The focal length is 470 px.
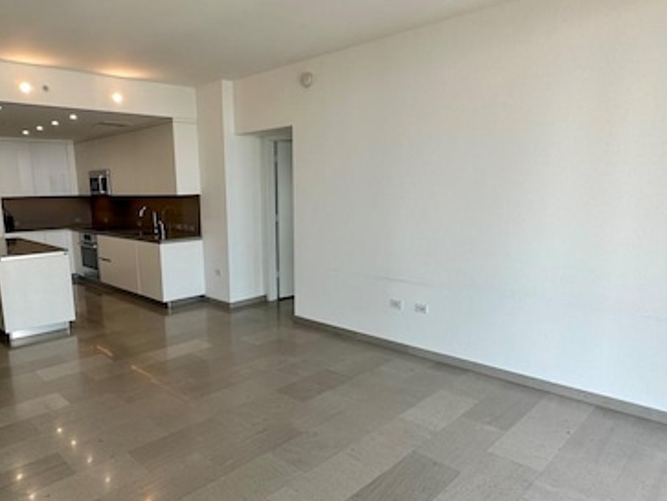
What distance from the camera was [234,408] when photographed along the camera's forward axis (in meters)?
3.15

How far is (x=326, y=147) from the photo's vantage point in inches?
185

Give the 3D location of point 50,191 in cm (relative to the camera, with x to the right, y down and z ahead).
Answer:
(-494, -101, 761)

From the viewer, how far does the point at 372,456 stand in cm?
265

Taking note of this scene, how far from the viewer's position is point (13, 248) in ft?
16.2

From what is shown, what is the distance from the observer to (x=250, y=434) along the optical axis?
111 inches

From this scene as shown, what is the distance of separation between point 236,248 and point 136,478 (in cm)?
364

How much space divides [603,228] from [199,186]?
4.48 meters

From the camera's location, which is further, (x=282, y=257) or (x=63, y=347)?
(x=282, y=257)

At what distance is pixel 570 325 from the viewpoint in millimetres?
3453

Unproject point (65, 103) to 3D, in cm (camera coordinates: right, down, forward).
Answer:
(-277, -150, 455)

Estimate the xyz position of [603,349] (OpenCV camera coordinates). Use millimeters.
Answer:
(1775, 680, 3337)

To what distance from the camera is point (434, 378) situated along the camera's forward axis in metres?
3.77

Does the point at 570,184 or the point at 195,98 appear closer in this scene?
the point at 570,184

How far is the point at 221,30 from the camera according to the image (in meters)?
3.69

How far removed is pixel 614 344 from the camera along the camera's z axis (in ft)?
10.8

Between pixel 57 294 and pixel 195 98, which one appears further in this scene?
pixel 195 98

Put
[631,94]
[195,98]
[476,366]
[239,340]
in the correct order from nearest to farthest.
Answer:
[631,94] → [476,366] → [239,340] → [195,98]

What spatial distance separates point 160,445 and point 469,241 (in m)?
2.70

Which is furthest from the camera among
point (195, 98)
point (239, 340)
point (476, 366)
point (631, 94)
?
point (195, 98)

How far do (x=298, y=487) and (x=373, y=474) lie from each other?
421 millimetres

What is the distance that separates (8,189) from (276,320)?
532cm

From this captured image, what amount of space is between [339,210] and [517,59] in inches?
76.6
